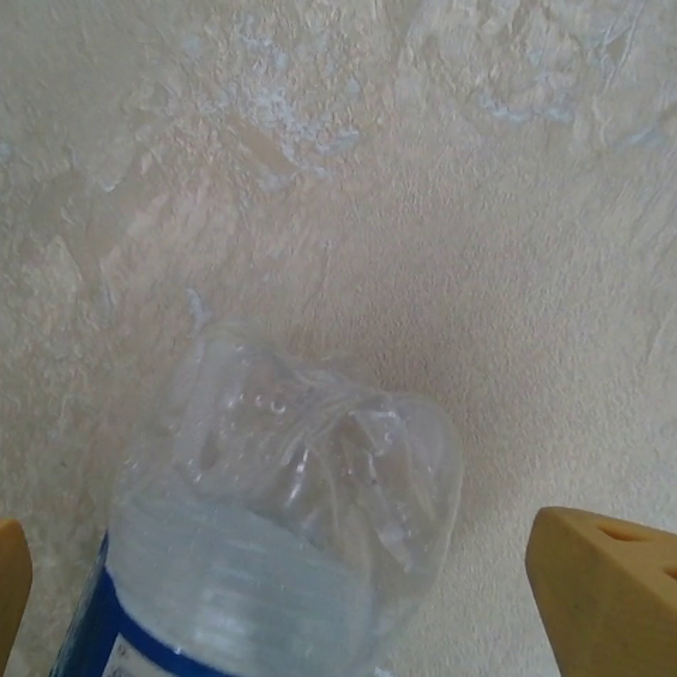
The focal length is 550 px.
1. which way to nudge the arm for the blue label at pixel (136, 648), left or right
Left
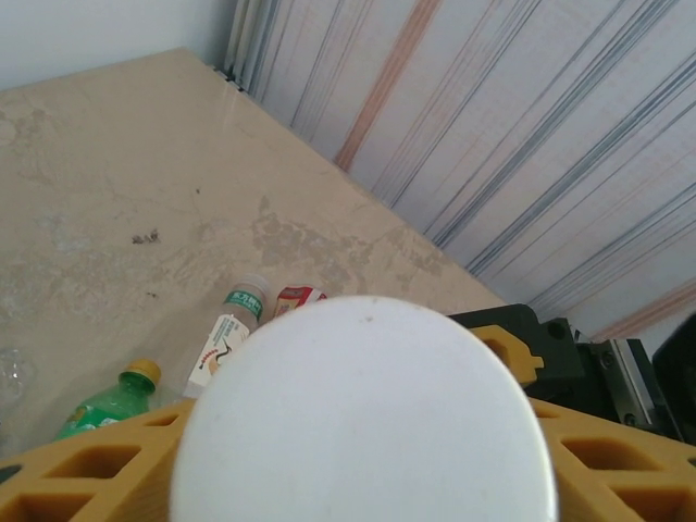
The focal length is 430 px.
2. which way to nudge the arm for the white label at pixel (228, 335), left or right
Left
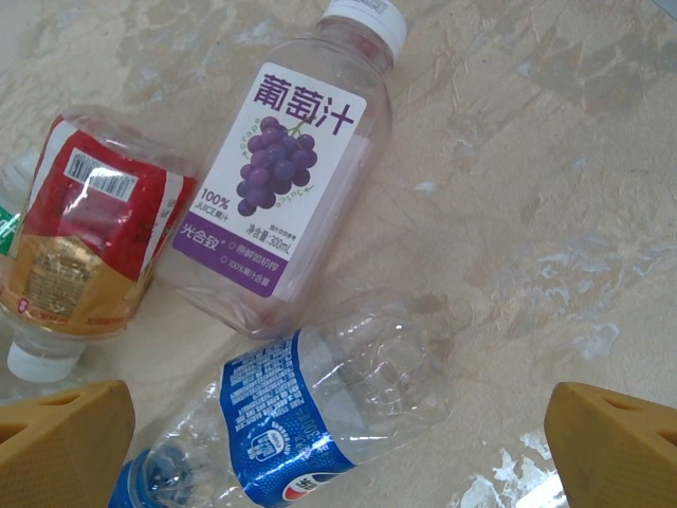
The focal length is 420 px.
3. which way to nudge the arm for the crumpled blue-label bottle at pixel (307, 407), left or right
Left
